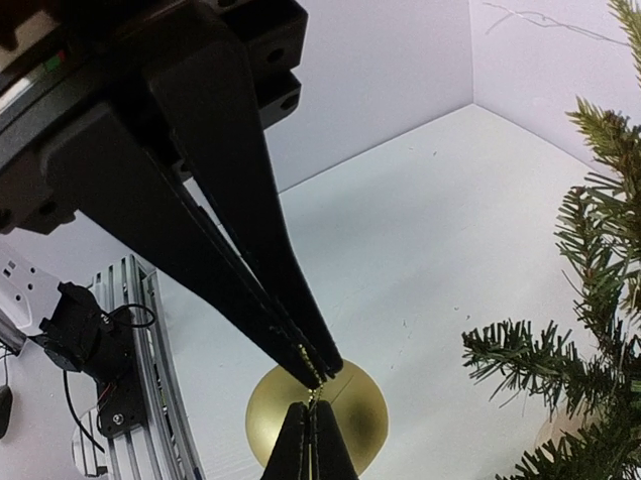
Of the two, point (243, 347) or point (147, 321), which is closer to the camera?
point (243, 347)

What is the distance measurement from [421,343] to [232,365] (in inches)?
8.53

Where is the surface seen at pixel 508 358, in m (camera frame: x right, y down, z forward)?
(0.071, 0.044, 0.113)

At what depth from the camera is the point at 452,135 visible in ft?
1.94

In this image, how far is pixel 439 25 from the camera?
1.699ft

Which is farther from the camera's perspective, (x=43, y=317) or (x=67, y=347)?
(x=67, y=347)

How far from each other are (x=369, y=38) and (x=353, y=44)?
0.03 metres

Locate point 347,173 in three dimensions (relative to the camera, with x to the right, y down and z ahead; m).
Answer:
(0.046, -0.111, 0.578)

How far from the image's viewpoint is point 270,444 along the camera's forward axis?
106 millimetres

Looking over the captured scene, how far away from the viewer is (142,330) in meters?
0.44

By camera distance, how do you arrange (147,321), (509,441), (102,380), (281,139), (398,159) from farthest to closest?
(398,159) > (281,139) > (147,321) > (102,380) > (509,441)

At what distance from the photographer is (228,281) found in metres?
0.07

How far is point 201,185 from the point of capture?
0.205 feet

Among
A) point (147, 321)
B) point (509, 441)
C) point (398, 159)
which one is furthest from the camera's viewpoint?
point (398, 159)

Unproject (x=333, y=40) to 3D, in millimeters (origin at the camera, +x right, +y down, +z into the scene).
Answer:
(21, -299, 463)

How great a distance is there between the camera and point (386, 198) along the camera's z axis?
1.694 feet

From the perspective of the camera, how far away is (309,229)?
1.667ft

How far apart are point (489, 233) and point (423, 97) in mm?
317

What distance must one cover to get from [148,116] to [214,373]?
38.0 centimetres

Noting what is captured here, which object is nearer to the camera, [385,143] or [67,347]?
[67,347]

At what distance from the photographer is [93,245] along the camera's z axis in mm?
491

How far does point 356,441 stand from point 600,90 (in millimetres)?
588

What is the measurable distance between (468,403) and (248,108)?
33.5 centimetres
